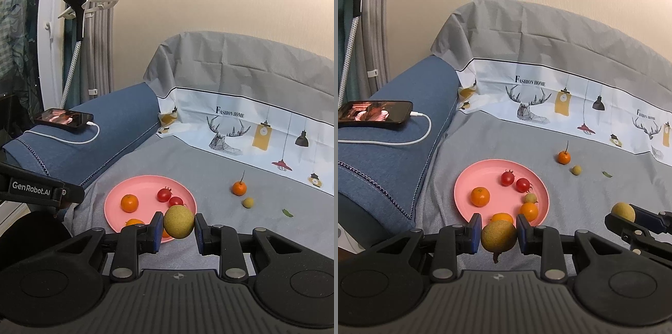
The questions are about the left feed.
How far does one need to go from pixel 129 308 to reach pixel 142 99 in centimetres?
69.8

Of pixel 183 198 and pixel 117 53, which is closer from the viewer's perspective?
pixel 183 198

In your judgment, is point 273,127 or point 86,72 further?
point 86,72

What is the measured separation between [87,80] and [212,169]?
0.79 m

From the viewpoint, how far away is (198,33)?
67.3 centimetres

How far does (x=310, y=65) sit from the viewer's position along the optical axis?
1.737ft

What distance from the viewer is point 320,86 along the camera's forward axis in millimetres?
538

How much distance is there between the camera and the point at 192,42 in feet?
2.25

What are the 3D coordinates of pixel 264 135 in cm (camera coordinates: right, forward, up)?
(38.3, 68.3, 12.8)

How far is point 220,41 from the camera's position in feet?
2.12

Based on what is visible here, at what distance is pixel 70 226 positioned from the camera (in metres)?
0.36

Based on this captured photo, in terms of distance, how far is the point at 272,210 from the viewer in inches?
17.14

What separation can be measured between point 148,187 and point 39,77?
1033 mm

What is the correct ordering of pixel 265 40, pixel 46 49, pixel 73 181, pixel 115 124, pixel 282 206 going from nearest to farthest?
pixel 73 181 → pixel 282 206 → pixel 115 124 → pixel 265 40 → pixel 46 49

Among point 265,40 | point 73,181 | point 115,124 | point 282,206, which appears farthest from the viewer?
point 265,40

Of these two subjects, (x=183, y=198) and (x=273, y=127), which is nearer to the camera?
(x=183, y=198)

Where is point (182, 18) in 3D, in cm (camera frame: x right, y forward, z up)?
(6.4, 76.3, 75.8)

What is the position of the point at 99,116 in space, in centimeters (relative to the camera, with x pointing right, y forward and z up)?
(-18.6, 49.3, 13.7)

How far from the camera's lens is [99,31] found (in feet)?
2.80

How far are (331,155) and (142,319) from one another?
2.778ft

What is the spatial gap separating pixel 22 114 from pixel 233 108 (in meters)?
2.05

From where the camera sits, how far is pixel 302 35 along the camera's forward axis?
0.55m

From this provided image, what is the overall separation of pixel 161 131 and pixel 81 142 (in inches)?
15.39
